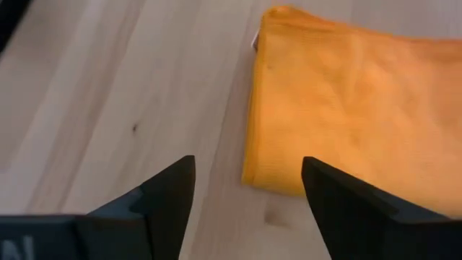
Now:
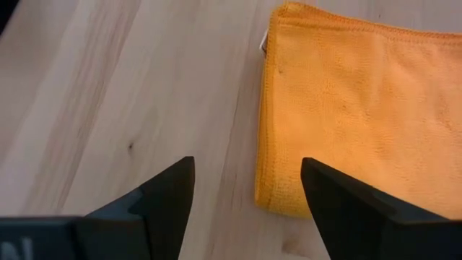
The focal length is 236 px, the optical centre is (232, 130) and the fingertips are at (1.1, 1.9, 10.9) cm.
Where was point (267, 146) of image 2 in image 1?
[255, 136]
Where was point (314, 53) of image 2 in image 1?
[300, 52]
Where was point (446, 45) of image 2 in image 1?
[416, 48]
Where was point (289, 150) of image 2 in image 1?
[274, 139]
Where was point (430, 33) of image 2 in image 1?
[403, 37]
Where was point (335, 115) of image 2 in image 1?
[316, 109]
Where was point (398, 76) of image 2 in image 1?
[373, 75]
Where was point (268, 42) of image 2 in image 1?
[259, 41]
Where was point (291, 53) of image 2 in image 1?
[279, 51]
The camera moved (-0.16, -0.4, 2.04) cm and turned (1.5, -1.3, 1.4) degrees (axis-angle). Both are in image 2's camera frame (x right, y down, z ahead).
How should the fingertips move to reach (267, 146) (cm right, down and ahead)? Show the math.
Same point in image 1: (255, 136)
Lens distortion: small
Corrected for the turn = (255, 136) rotated by (-1.5, 1.3, -1.4) degrees = (261, 142)
Disparity in x = 261 - 267 = -6 px, too small to triangulate
Depth by eye ≈ 14.9 cm
Right of the camera = (x - centre x) * depth / focal length = (267 - 232) * 14.9 / 236 = 2.2 cm
Down from the camera = (y - centre y) * depth / focal length = (146 - 130) * 14.9 / 236 = 1.0 cm
From the fingertips = (right, down, depth) - fingertips = (2.2, 1.0, 14.9) - (1.1, 1.9, 10.9) = (1.1, -0.9, 4.0) cm
Between the fingers? no
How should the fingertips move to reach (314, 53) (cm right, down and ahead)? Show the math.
Same point in image 1: (300, 52)
Lens distortion: small
Corrected for the turn = (300, 52) rotated by (-1.5, 1.3, -1.4) degrees = (303, 57)
Disparity in x = 303 - 314 = -11 px
Pixels from centre = 303 - 232 = 71 px
Depth = (focal length * move right - pixels from centre * move ahead) / disparity = (236 * (-0.16) - 71 * 2.04) / (-11) = (-37.76 - 144.84) / (-11) = -182.6 / (-11) = 16.6 cm
Right of the camera = (x - centre x) * depth / focal length = (314 - 232) * 16.6 / 236 = 5.8 cm
Down from the camera = (y - centre y) * depth / focal length = (53 - 130) * 16.6 / 236 = -5.4 cm
From the fingertips = (right, down, depth) - fingertips = (5.8, -5.4, 16.6) - (1.1, 1.9, 10.9) = (4.7, -7.3, 5.7) cm
Between the fingers? no
